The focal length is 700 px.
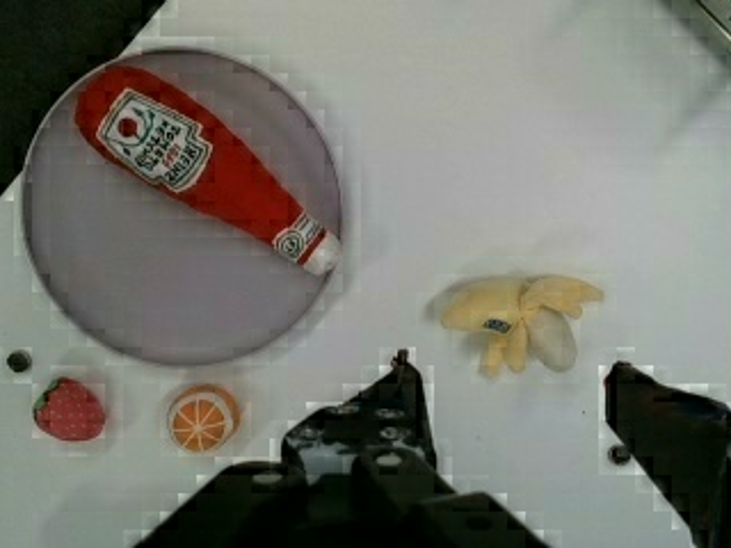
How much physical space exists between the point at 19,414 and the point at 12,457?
36 mm

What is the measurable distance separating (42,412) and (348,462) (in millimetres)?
530

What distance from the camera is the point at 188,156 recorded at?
1.657 ft

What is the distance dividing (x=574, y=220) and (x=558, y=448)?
0.189 m

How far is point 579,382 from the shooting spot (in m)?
0.579

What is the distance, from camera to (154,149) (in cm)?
50.1

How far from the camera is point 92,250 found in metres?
0.561

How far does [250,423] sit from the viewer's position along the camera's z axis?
581 millimetres

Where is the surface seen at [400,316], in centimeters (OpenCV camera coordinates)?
(2.9, 3.5, 57.5)

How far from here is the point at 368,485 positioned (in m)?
0.105

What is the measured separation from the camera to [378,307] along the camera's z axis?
1.882ft

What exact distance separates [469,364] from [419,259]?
0.315 feet

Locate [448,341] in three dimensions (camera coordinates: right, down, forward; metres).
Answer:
(0.069, 0.055, 0.577)

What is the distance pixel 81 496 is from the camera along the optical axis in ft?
1.923
